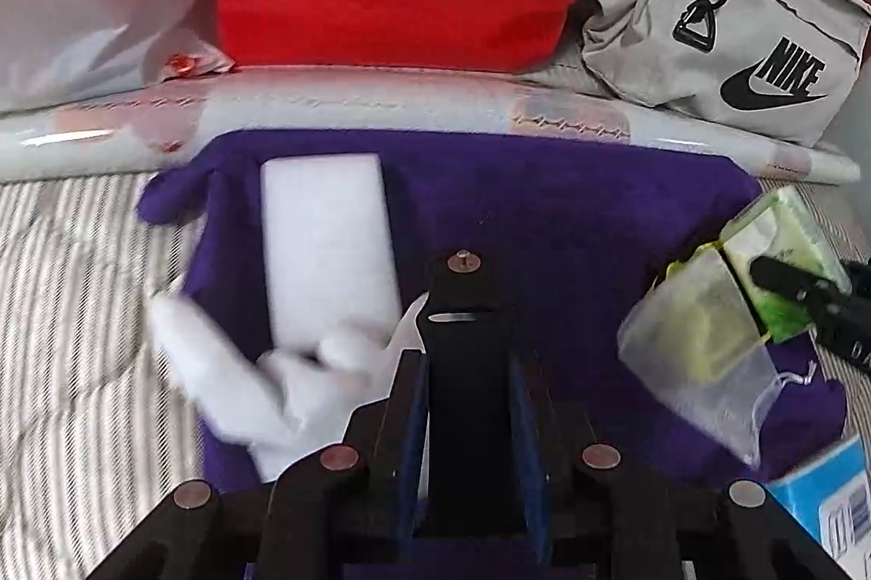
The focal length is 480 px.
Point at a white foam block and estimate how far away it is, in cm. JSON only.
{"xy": [325, 238], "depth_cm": 18.2}
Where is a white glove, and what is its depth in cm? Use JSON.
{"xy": [238, 372], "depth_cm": 13.7}
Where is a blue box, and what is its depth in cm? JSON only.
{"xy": [836, 515], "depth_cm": 16.3}
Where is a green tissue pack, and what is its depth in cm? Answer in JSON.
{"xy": [780, 238], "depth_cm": 22.1}
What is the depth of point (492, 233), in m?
0.254
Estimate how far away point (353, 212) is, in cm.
19.1
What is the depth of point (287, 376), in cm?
14.5
